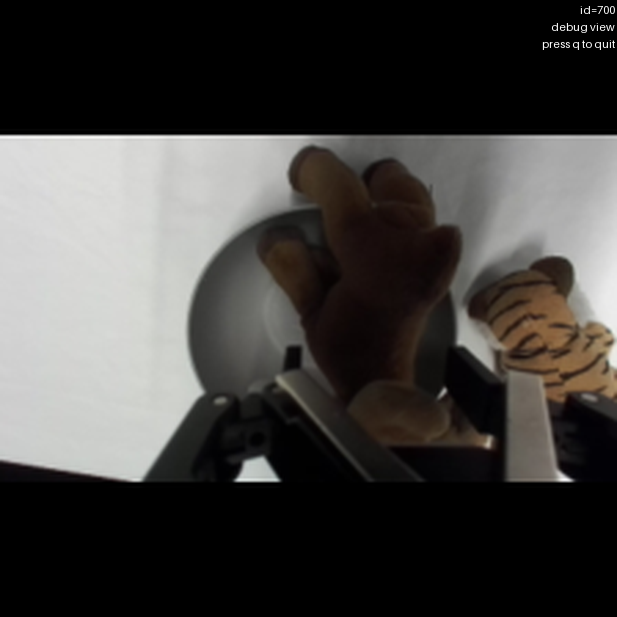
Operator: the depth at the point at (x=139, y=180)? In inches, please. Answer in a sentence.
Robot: In this image, the depth of the point at (x=139, y=180) is roughly 9.9in.
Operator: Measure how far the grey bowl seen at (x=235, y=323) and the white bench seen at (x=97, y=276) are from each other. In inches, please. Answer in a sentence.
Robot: A string stretched from the grey bowl seen at (x=235, y=323) to the white bench seen at (x=97, y=276) would measure 5.0in.
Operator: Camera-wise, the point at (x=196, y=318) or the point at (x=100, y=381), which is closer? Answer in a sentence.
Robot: Between the point at (x=196, y=318) and the point at (x=100, y=381), the one more in the foreground is the point at (x=196, y=318).
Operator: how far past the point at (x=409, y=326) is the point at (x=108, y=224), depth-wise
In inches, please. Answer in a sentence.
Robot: Compared with the point at (x=409, y=326), the point at (x=108, y=224) is farther from the lens by 3.8in.
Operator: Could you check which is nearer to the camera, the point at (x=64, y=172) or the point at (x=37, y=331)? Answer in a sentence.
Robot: Weighing the point at (x=64, y=172) against the point at (x=37, y=331) for camera distance, the nearer is the point at (x=64, y=172).
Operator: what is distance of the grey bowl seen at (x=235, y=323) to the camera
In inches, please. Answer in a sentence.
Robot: The depth at the grey bowl seen at (x=235, y=323) is 9.9in.
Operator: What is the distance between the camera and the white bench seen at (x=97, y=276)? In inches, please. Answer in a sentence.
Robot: In camera coordinates, the white bench seen at (x=97, y=276) has a depth of 10.8in.
